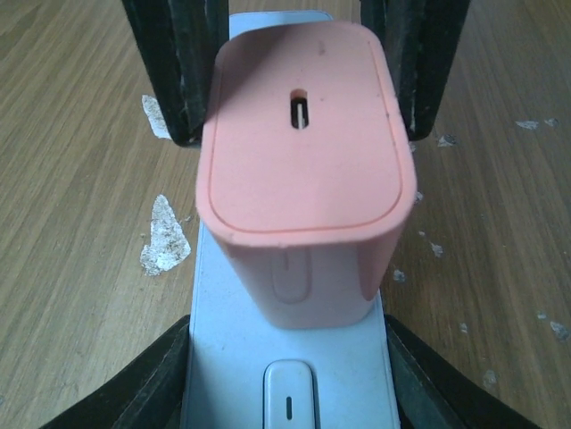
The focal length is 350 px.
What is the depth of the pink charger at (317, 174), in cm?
4.4
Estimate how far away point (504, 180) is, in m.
0.139
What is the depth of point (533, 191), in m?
0.136
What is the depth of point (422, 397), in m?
0.059
